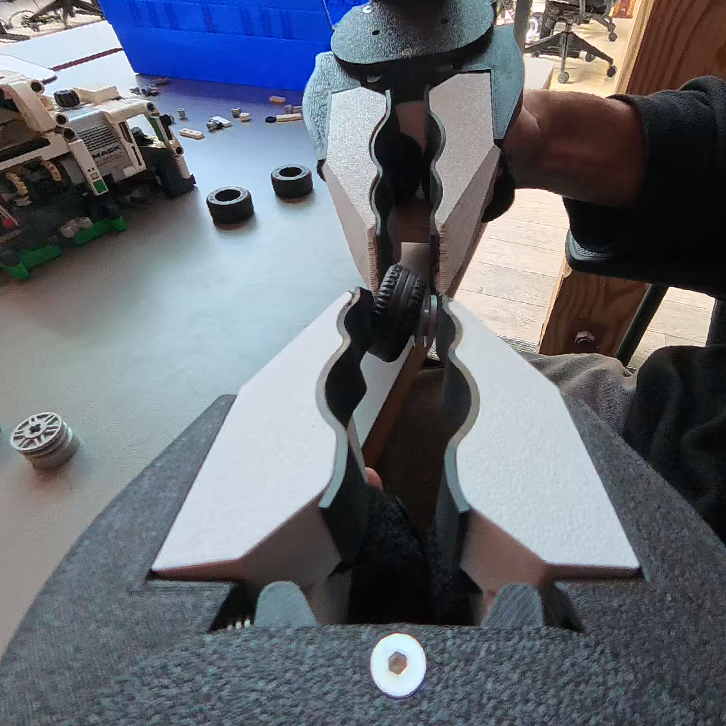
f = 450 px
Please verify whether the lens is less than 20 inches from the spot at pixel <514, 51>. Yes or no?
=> Yes.
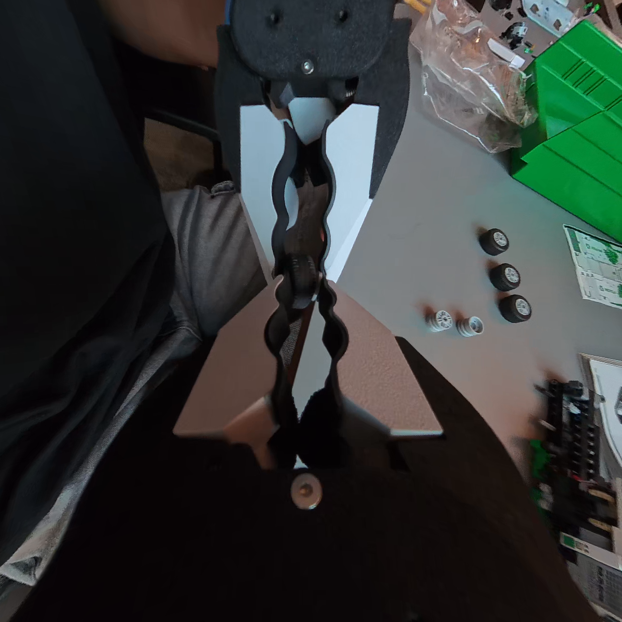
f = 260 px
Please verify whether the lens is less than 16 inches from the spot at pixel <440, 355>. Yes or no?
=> Yes.
